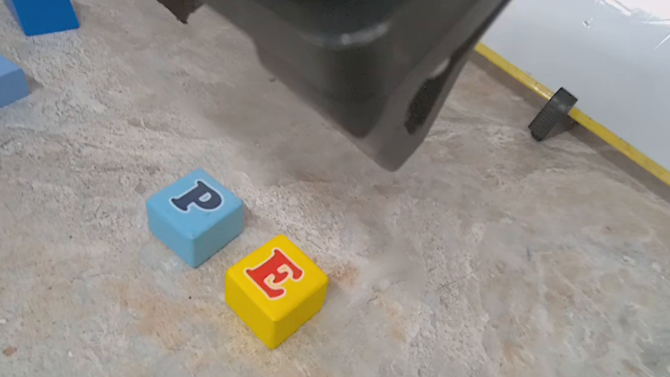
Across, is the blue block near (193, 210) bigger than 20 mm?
Yes

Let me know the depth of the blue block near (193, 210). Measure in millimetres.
Around 208 mm

